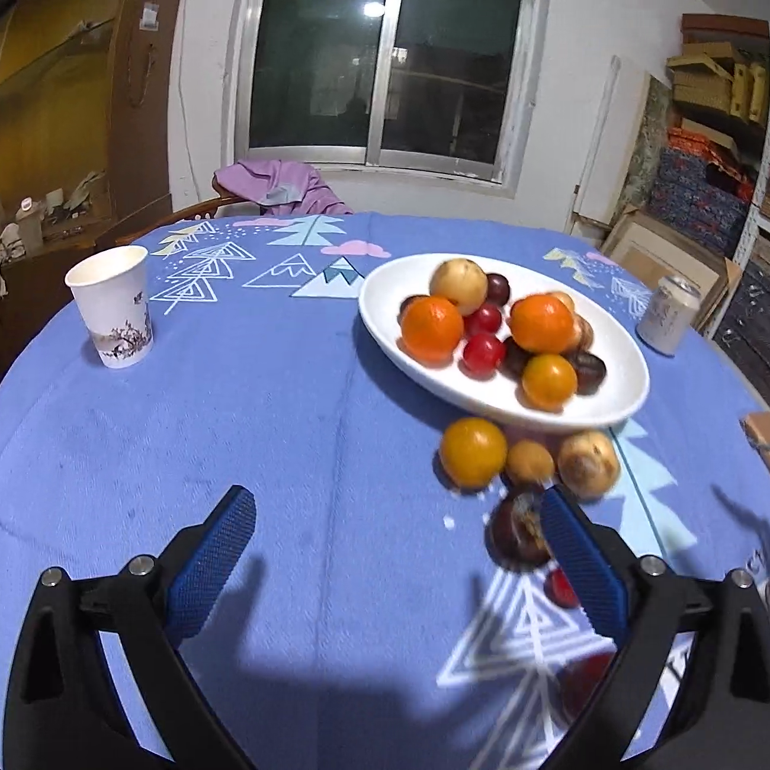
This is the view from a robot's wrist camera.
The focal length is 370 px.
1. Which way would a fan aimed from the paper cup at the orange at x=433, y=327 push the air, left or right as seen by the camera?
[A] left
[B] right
B
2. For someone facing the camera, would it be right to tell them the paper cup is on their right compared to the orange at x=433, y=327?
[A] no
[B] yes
B
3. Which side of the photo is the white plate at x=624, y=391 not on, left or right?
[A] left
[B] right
A
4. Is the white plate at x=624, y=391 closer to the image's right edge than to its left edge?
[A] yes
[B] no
A
